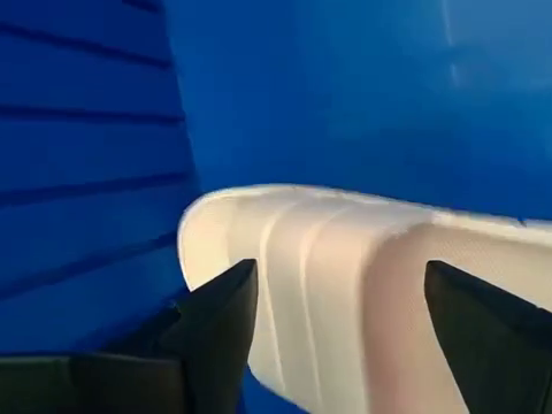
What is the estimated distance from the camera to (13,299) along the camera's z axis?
15.1 centimetres

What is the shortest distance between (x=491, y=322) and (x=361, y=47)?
0.141 metres

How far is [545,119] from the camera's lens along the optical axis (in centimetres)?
13.9

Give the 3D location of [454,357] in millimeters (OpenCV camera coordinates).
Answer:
(42, 35, 83)

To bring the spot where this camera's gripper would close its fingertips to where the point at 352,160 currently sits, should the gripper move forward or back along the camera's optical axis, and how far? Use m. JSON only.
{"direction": "forward", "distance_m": 0.075}

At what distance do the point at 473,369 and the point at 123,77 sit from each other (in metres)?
0.205

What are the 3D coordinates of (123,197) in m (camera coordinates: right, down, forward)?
(-0.077, -0.005, 0.196)

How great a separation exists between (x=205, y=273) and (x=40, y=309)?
0.071m

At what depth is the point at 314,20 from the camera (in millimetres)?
180

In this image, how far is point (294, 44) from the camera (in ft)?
0.615

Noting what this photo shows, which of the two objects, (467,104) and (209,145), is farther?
(209,145)

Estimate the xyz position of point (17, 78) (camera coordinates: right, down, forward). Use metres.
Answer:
(-0.105, -0.052, 0.161)

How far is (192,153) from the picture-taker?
0.766 feet

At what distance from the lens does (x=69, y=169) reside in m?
0.175

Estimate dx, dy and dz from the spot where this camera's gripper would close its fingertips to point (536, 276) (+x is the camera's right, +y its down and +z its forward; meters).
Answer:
(0.073, 0.005, 0.016)

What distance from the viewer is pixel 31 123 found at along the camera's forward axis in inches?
6.44

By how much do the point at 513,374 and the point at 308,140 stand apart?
0.147 meters

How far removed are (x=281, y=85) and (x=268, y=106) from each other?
0.042 ft

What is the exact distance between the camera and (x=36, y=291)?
158mm

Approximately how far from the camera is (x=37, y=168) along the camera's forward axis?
0.537ft

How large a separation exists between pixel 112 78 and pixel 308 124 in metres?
0.103

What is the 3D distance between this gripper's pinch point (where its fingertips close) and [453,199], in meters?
0.084

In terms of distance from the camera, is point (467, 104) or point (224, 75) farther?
point (224, 75)

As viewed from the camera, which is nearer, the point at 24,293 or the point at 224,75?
the point at 24,293

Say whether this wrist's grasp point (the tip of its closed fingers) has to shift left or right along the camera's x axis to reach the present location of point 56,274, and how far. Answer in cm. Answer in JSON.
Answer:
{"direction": "left", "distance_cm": 11.2}
